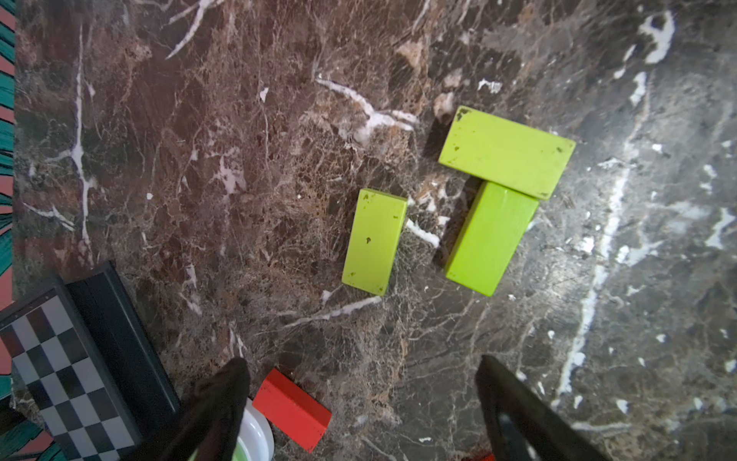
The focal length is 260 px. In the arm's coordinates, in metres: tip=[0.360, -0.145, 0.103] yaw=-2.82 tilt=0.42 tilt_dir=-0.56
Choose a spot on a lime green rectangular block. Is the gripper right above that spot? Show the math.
Lime green rectangular block: pixel (503, 210)
Spot straight below the gripper: (397, 281)
Gap right in the image ≈ 0.060 m
Gap up in the image ≈ 0.050 m
Image right, in the arm's axes = (cos(yaw), sin(yaw)) = (cos(-2.82), sin(-2.82)) = (-0.949, -0.316)
Image up, in the arm's axes = (-sin(yaw), cos(yaw)) = (0.316, -0.949)
Move = gap right × image right + gap up × image up = 0.060 × (-0.949, -0.316) + 0.050 × (0.316, -0.949) = (-0.041, -0.066) m
New position = tip + move = (0.360, -0.145) + (-0.041, -0.066) = (0.319, -0.211) m
Length of the move = √((-0.041)² + (-0.066)²) = 0.078 m
Lined up (within 0.02 m)? 0.078 ≥ 0.02, so no
